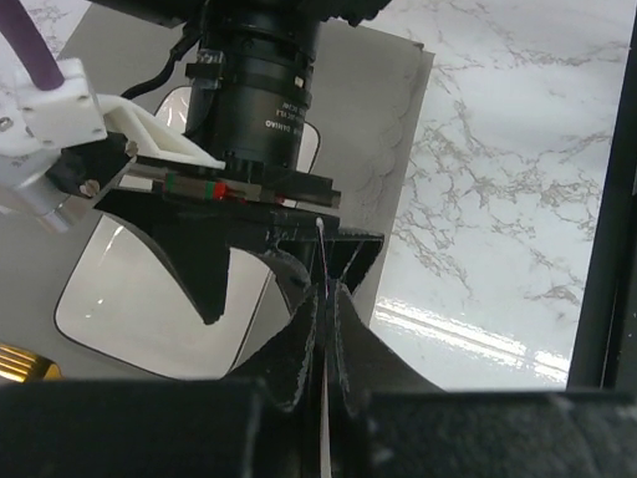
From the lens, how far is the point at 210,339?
1.308ft

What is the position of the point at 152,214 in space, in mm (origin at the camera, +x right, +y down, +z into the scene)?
(-86, -13, 254)

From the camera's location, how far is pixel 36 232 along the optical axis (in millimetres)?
444

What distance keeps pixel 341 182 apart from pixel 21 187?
1.096 feet

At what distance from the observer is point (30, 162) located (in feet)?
0.496

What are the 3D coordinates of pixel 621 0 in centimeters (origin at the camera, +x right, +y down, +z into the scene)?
(35.2, -27.7, 54.8)

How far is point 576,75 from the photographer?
0.515 metres

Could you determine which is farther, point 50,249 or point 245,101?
point 50,249

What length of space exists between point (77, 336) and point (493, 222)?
378 millimetres

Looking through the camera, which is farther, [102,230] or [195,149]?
[102,230]

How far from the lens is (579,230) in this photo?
460mm

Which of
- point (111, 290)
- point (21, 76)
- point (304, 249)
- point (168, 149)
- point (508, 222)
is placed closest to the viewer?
point (21, 76)

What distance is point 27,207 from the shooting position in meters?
0.155

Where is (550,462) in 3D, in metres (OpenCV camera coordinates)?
(0.015, 0.014, 0.031)

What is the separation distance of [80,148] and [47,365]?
1.062 ft

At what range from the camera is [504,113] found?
1.635 feet

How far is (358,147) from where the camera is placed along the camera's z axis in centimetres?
47.2

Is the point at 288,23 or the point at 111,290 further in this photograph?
the point at 111,290

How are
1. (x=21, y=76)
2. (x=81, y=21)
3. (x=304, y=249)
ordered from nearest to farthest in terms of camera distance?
(x=21, y=76) → (x=304, y=249) → (x=81, y=21)

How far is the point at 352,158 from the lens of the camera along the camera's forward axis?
0.469m

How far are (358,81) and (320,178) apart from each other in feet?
0.938

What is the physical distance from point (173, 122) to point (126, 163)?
0.311 metres

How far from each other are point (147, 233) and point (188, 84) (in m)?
0.289
